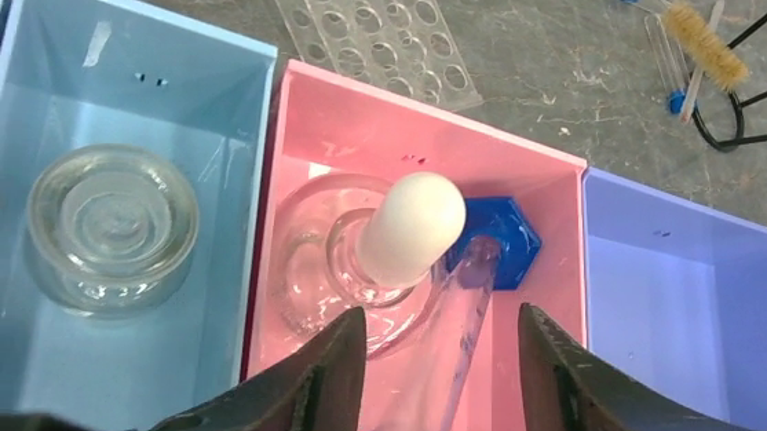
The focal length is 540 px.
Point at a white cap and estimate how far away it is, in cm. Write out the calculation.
Pixel: (417, 222)
Endpoints: (381, 203), (439, 255)
Size in the image = sqrt((439 - 381)^2 + (255 - 203)^2) = 78 px
Real size: about 2.5 cm
Depth = focal length * real size / size in the image = 540 * 2.5 / 78 = 17.3 cm
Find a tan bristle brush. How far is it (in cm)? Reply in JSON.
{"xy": [708, 50], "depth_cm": 44.6}
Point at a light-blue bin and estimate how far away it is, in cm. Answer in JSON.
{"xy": [102, 66], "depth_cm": 19.5}
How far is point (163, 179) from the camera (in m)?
0.147
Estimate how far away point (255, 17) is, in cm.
26.8
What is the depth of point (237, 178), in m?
0.206
